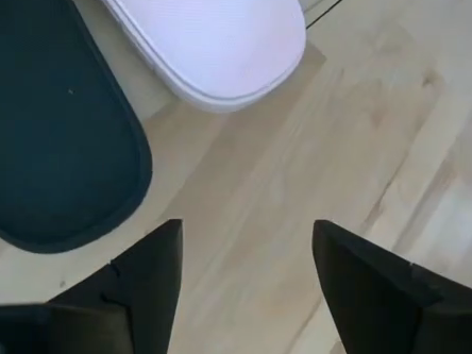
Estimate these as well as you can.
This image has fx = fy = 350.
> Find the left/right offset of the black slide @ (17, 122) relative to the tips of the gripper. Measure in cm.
Relative to the jaws, the side-to-side position of the black slide @ (17, 122) is 8.9 cm left.
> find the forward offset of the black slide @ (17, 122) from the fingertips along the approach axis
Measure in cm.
Along where the gripper points, the separation between its tips and the black slide @ (17, 122) is 3.4 cm.
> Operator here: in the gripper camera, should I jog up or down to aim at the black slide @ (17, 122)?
For pointing at the black slide @ (17, 122), the required shift in the wrist image is up.
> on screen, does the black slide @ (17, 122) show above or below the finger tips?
The black slide @ (17, 122) appears above the finger tips in the photo.
